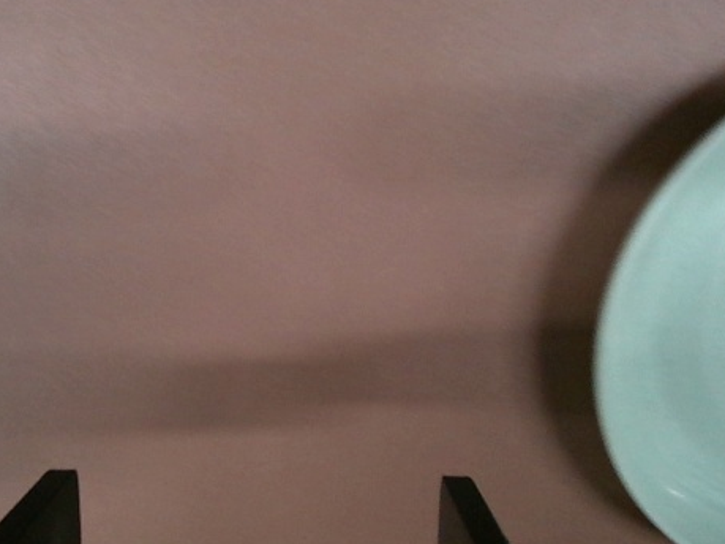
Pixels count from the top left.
EE-frame delta to the blue plate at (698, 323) - Right 14.8 cm, up 4.1 cm, forward 4.9 cm.
